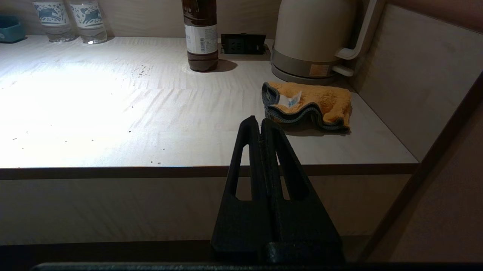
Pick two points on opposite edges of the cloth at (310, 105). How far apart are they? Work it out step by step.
Physical span: about 14.0 cm
Edge pixels: (263, 101), (350, 110)
Apparent span = sqrt((350 - 263)^2 + (110 - 101)^2) = 87 px
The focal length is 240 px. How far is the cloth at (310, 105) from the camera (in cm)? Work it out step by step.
Depth = focal length * physical span / apparent span = 240 * 14.0 / 87 = 38.6 cm
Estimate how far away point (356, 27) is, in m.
0.430
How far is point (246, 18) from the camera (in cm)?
67.4
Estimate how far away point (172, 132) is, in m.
0.350
